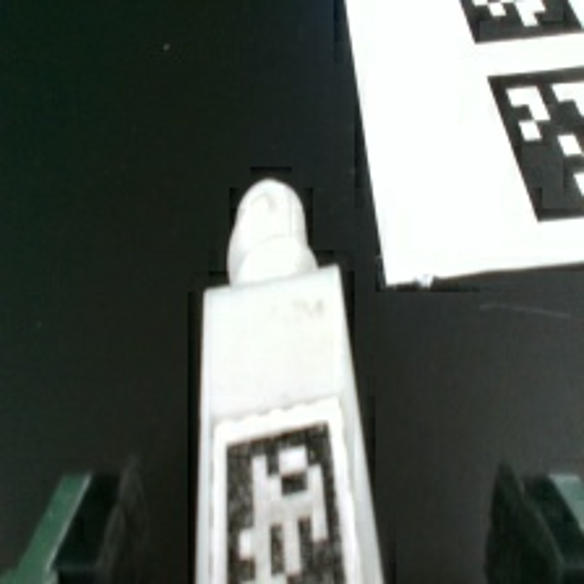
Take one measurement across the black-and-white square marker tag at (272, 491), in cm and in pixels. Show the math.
Actual span ≈ 2.4 cm
Edges: (215, 491), (350, 491)
Span in the image = 350 - 215 = 135 px
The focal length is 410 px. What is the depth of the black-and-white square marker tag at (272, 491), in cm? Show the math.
Distance = focal length · actual span / span in the image = 410 · 2.4 / 135 = 7.3 cm
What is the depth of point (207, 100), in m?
0.173
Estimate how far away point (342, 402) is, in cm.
7.9
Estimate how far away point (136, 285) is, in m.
0.135
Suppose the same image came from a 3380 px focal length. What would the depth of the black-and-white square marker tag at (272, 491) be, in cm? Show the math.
Distance = focal length · actual span / span in the image = 3380 · 2.4 / 135 = 60.1 cm
